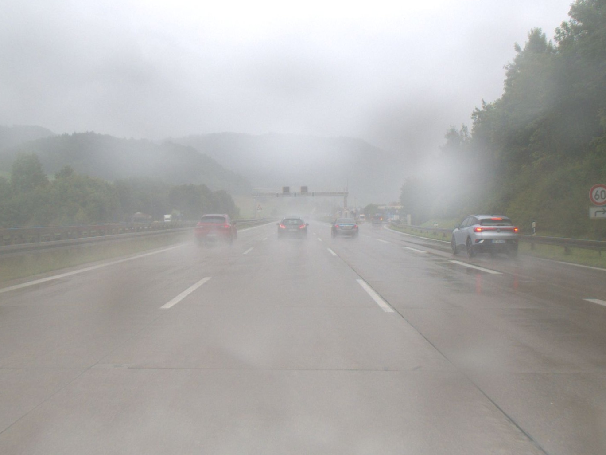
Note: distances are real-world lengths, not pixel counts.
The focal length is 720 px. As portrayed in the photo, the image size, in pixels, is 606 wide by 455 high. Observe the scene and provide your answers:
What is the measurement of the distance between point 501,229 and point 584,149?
3.97 metres

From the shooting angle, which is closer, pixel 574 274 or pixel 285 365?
pixel 285 365

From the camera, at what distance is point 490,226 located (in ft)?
85.4

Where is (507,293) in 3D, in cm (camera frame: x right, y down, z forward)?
(740, 228, 2572)

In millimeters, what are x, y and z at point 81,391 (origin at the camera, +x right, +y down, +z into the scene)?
(-1927, 1360, 6304)

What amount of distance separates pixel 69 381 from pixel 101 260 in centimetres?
1871

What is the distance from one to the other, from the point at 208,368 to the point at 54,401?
1.73m

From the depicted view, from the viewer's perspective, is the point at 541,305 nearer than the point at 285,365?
No

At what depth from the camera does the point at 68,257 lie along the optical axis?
890 inches

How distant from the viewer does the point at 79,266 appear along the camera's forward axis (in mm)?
22438

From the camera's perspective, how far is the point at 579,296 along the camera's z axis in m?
25.3

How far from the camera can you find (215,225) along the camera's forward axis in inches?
1390

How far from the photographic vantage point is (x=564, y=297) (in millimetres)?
25509

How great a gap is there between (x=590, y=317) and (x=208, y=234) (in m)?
18.1

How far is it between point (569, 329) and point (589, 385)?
20.1 metres

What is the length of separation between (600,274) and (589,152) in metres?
3.95

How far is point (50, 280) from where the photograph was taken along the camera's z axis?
17438 mm

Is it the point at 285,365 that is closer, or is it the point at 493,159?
the point at 285,365

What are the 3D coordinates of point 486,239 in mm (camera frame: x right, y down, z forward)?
(6672, 424, 25959)

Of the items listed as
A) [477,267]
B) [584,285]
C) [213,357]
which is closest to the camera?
[213,357]

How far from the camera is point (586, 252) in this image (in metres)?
26.2

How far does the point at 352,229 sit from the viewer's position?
5142 cm

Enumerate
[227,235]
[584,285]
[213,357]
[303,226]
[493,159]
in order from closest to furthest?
1. [213,357]
2. [584,285]
3. [227,235]
4. [303,226]
5. [493,159]
